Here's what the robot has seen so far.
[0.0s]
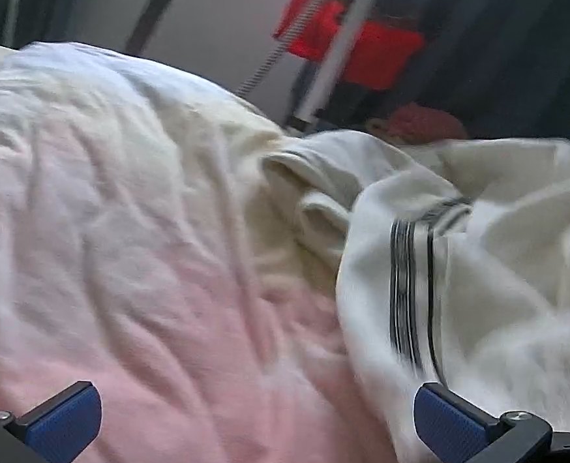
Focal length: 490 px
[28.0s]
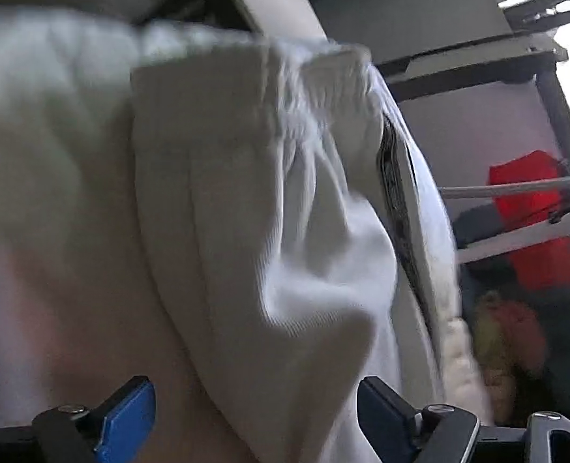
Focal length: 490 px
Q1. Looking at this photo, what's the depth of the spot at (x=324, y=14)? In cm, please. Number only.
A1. 165.0

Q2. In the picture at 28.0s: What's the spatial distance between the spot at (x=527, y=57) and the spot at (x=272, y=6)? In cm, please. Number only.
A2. 52.9

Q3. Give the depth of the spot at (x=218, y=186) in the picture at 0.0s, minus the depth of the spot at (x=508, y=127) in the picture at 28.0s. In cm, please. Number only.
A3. -105.1

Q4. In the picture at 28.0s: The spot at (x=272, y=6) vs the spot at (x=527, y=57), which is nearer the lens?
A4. spot at (x=527, y=57)

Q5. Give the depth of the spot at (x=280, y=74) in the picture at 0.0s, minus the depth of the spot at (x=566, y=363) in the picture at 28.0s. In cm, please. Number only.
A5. -23.8

